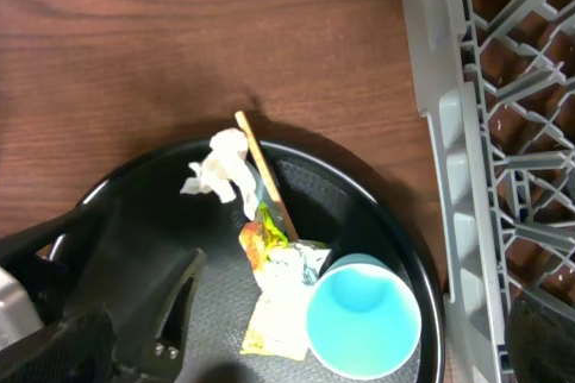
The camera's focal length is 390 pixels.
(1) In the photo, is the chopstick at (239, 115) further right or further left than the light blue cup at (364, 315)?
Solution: left
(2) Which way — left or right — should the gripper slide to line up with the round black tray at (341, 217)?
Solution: right
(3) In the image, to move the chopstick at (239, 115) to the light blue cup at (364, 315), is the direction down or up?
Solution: down
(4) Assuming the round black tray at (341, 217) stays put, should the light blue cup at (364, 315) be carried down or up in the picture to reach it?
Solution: up
